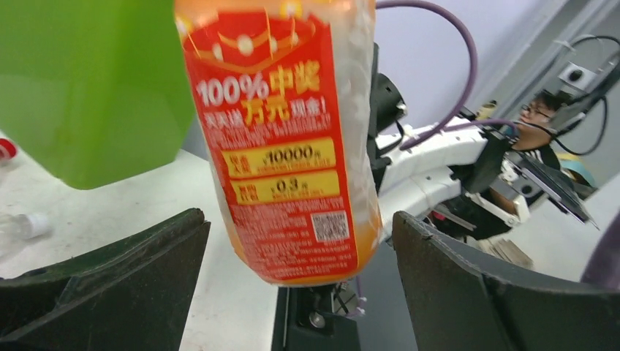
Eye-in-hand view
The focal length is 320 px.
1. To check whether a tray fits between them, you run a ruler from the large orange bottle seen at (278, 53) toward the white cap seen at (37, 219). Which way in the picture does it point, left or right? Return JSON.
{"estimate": "left"}
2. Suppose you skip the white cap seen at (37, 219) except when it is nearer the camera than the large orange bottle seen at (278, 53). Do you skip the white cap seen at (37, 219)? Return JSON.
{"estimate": "yes"}
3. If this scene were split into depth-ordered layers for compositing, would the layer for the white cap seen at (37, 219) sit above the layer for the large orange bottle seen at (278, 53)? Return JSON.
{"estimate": "no"}
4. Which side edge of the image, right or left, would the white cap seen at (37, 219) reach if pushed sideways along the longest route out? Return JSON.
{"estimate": "right"}
